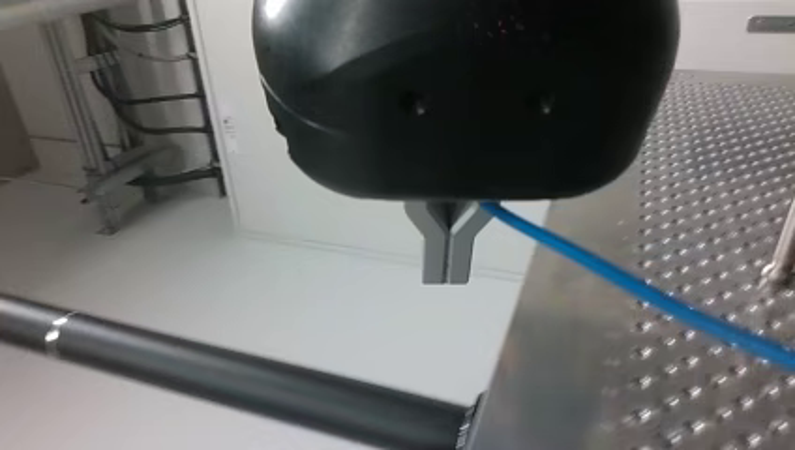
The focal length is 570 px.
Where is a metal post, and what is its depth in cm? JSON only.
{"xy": [375, 417], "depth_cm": 27.8}
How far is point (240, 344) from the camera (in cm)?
132.1
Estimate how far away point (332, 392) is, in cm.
28.9
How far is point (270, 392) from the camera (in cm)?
29.6
